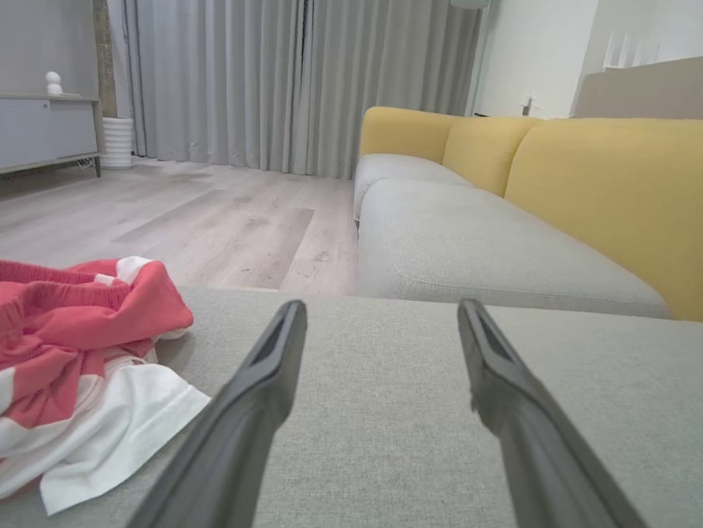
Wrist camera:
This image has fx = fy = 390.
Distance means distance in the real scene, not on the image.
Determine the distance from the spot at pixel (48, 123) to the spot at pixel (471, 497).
2.72 m
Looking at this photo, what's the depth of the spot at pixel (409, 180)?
1.55 m
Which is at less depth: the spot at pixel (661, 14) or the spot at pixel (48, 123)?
the spot at pixel (661, 14)
